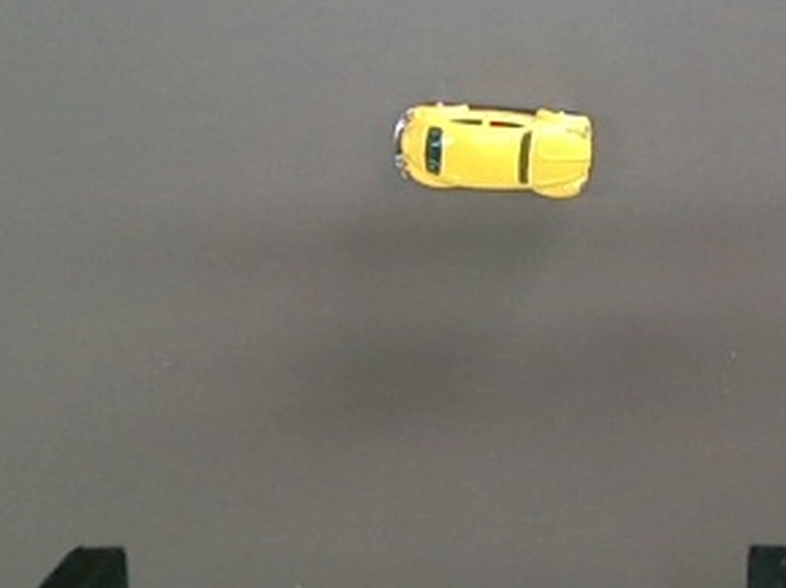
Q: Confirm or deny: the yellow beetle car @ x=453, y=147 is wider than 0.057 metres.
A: Nope.
